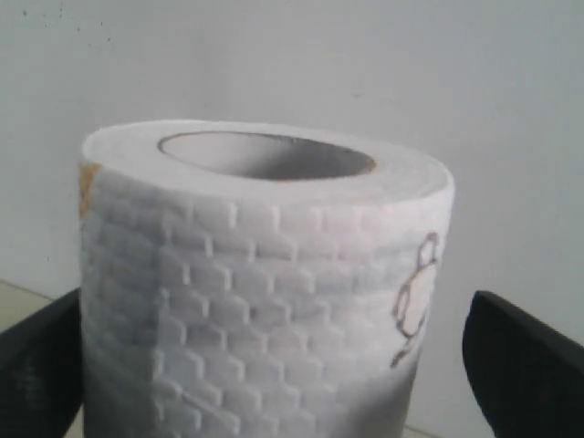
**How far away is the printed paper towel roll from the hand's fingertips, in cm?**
5.6

